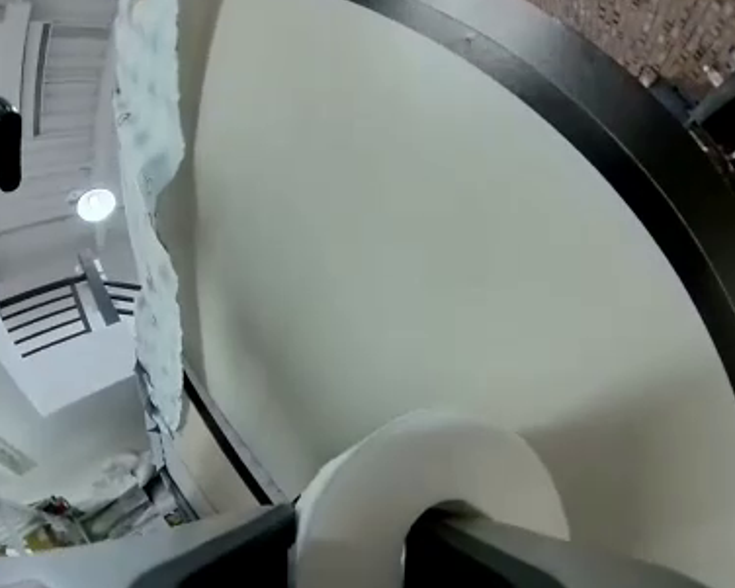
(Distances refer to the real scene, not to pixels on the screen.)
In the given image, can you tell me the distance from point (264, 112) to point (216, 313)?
314 millimetres

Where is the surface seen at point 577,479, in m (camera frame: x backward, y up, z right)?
(-0.126, -0.098, 0.122)

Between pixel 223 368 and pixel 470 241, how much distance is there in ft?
1.71

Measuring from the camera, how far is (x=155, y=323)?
2.489 feet

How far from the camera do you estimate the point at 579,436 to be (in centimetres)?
12.2

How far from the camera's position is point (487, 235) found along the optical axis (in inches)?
5.20

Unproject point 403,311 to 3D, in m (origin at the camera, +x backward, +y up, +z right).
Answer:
(-0.179, -0.010, 0.022)

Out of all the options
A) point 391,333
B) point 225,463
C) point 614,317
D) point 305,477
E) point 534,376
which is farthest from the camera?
point 225,463

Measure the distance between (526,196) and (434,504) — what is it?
12.2cm

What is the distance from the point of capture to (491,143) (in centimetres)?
11.9

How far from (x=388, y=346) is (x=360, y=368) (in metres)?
0.04

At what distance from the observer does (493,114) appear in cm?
11.4

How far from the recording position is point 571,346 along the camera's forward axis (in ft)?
0.39

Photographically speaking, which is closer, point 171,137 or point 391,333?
point 391,333

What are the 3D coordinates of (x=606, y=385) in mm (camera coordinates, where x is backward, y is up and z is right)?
(-109, -36, 109)

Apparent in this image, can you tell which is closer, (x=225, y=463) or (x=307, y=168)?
(x=307, y=168)

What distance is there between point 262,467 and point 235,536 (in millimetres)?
809

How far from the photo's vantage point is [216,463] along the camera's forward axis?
0.80 m

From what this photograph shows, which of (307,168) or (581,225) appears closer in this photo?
(581,225)

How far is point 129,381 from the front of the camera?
2057 millimetres

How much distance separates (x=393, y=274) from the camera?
6.90 inches

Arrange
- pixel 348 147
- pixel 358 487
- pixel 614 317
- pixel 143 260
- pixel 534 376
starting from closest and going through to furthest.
pixel 358 487
pixel 614 317
pixel 534 376
pixel 348 147
pixel 143 260

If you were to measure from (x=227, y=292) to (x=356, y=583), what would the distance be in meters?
0.36
